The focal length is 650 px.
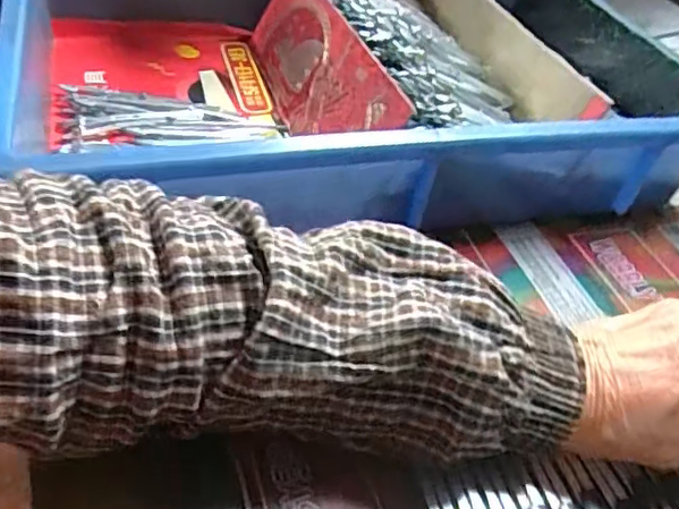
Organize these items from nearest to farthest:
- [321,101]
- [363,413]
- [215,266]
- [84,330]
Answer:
1. [84,330]
2. [215,266]
3. [363,413]
4. [321,101]

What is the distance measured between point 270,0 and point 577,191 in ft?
0.917

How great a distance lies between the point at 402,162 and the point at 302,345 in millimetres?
145

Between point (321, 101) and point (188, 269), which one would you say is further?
point (321, 101)

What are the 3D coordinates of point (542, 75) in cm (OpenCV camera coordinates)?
(12.8, -11.3, 42.0)

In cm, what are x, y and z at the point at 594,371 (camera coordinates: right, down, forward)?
(10.5, 4.8, 27.2)

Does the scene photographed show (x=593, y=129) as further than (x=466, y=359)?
Yes

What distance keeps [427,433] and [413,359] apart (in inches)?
1.39

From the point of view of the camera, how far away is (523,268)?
390 mm

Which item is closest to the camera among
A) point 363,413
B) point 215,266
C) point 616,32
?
point 215,266

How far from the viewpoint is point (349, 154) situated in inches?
12.80

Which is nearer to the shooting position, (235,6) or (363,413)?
(363,413)

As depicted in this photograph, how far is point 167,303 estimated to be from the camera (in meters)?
0.218

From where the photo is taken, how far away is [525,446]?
271 millimetres

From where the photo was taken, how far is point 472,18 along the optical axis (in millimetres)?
486

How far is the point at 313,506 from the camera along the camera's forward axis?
0.871ft

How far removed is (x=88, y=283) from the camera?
21.1cm

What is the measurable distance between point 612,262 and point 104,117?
340mm

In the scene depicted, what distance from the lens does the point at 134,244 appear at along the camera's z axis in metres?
0.219

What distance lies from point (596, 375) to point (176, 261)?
17.6 centimetres

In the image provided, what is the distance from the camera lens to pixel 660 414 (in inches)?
10.19

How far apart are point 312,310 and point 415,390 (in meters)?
0.053

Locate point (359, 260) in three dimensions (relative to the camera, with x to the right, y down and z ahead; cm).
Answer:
(0.8, 0.2, 25.7)
